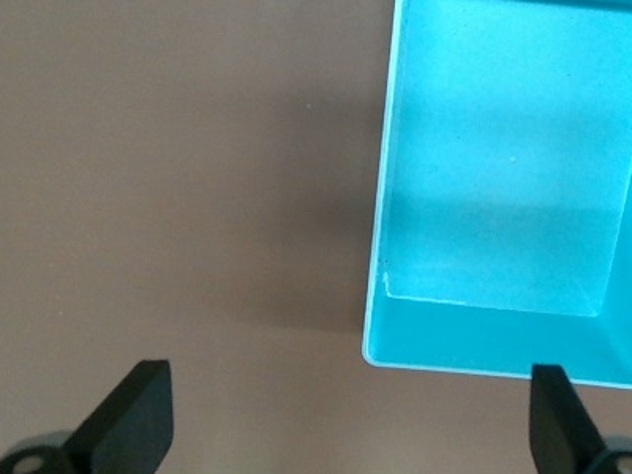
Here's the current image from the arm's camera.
lateral correction for the teal bin at (553,100): 154 mm to the right.
the teal bin at (553,100) offset from the jaw tips along pointing direction: 391 mm.
Image vertical correction to aim the jaws at the teal bin at (553,100): Up.
